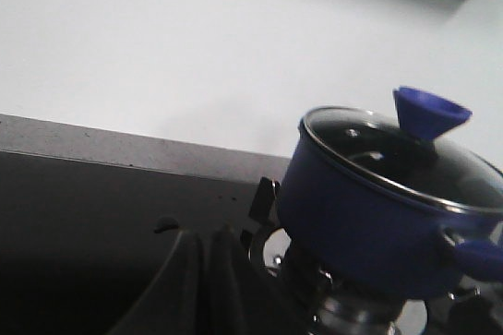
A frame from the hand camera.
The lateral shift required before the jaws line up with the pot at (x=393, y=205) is one hundred twenty-four millimetres right.
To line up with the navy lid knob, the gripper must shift right.
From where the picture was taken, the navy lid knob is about three hundred twenty-four millimetres away.
